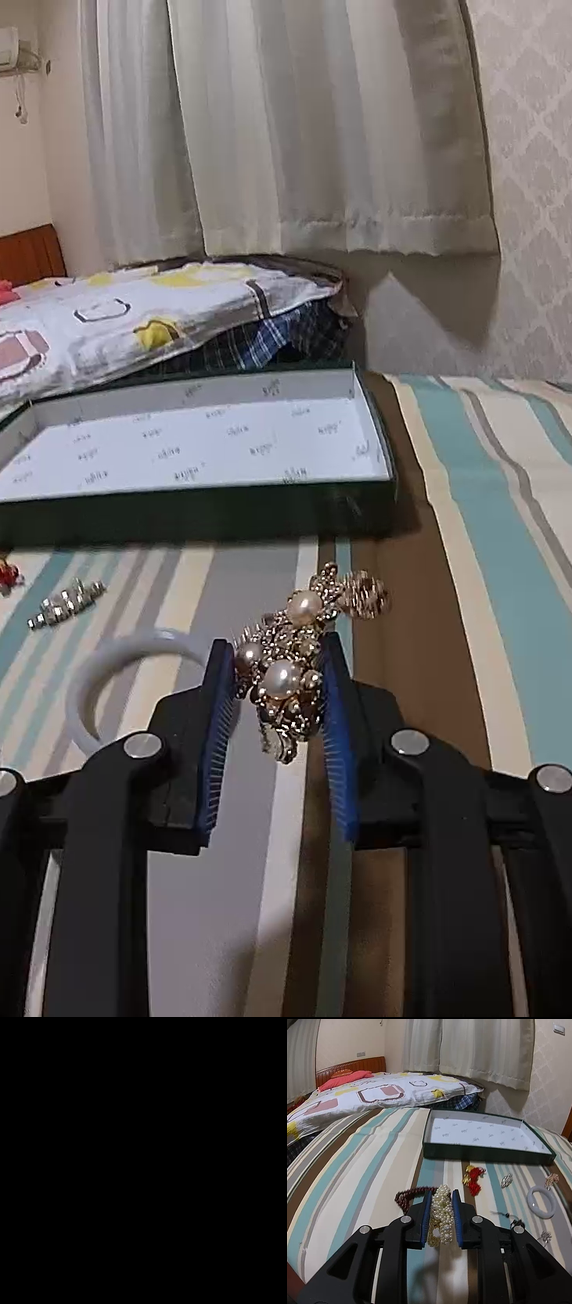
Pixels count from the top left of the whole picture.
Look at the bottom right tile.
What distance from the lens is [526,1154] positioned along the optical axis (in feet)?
0.77

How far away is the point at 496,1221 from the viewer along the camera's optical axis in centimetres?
15.7

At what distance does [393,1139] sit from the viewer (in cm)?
31.0

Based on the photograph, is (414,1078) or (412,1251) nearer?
(412,1251)

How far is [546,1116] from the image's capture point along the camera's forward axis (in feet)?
2.06

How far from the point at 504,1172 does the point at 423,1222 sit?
8.59 inches

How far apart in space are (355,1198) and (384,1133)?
0.652ft

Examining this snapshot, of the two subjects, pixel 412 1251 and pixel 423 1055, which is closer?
pixel 412 1251

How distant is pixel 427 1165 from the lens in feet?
0.81

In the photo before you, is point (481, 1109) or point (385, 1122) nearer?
point (385, 1122)

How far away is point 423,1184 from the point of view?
0.21m

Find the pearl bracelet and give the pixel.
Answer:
[442, 1214]

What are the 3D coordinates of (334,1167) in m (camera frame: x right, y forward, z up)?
(-0.200, 0.234, -0.014)

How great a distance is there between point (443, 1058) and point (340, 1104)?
1042 mm

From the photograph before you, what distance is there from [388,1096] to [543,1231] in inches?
30.49

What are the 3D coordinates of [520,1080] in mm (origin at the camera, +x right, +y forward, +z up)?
(576, 613, 532)

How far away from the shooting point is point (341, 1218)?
15.4 centimetres

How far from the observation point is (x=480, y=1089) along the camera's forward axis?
909 mm

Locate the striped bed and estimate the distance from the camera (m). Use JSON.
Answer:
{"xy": [343, 1172], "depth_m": 0.224}
